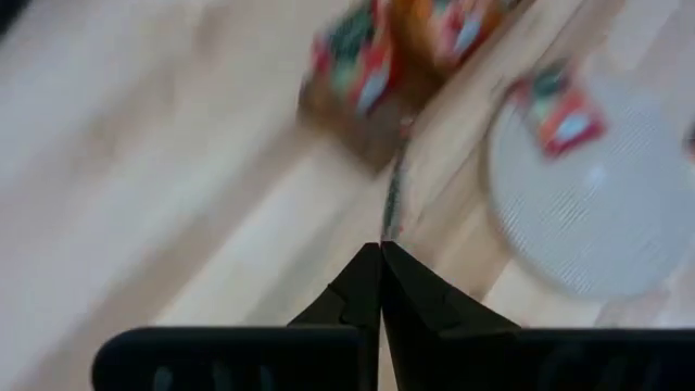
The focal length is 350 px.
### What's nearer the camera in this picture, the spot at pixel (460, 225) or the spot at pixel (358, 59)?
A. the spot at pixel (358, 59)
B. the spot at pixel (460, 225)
A

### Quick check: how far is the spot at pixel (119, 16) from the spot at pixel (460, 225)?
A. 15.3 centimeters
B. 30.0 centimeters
B

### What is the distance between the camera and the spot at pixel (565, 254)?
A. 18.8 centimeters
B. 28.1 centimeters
B

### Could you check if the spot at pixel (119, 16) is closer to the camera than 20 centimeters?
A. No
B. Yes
A

